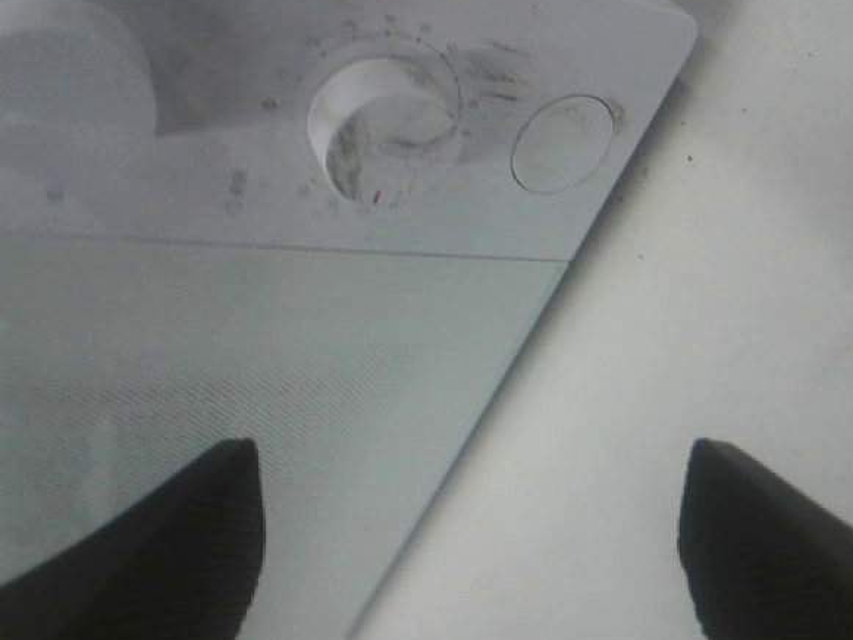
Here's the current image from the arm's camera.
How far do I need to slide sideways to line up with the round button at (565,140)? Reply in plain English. Estimate: 3.2 cm right.
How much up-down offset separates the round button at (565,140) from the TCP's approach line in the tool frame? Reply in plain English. Roughly 3.8 cm up.
